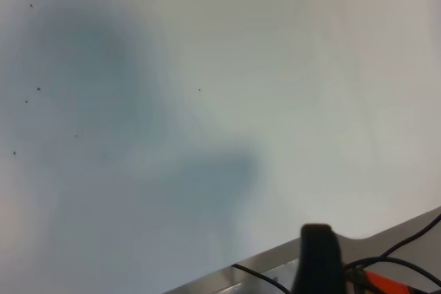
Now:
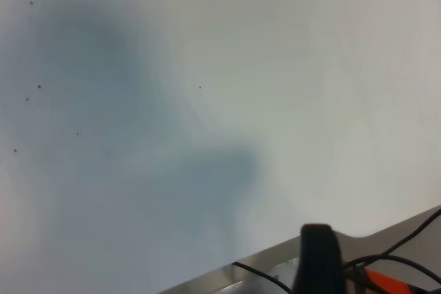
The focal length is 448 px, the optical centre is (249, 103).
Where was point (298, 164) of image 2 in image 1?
[297, 166]
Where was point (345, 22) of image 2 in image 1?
[345, 25]
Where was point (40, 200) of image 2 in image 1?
[39, 201]
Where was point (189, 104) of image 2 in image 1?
[189, 105]
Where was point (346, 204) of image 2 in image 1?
[346, 206]
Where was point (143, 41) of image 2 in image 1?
[144, 42]
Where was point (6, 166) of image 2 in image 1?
[5, 166]
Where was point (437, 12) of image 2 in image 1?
[437, 15]
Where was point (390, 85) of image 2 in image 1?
[389, 87]
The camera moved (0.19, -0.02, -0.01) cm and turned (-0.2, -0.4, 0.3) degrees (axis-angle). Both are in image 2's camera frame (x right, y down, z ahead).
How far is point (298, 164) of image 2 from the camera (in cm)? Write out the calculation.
In image 1: (297, 166)
Lens distortion: small
Without the rotation = (297, 166) rotated by (0.2, 0.4, -0.3) degrees = (300, 164)
Shift in x = 300 - 298 = 2 px, too small to triangulate
Estimated depth ≈ 29.2 cm
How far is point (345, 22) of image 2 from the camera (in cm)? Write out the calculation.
In image 1: (345, 25)
Lens distortion: small
Without the rotation = (345, 25) rotated by (0.2, 0.4, -0.3) degrees = (348, 23)
Shift in x = 348 - 345 = 3 px, too small to triangulate
Estimated depth ≈ 30.1 cm
